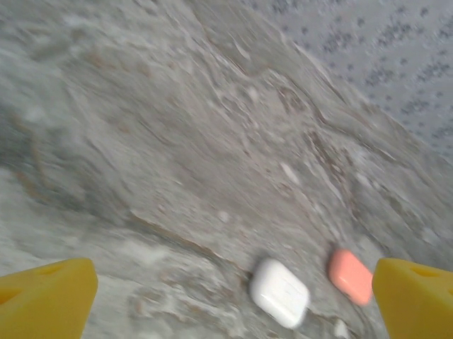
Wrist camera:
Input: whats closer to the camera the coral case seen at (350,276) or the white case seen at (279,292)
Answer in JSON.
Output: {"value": "white case"}
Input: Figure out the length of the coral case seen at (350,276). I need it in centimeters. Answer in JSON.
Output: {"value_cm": 6.2}
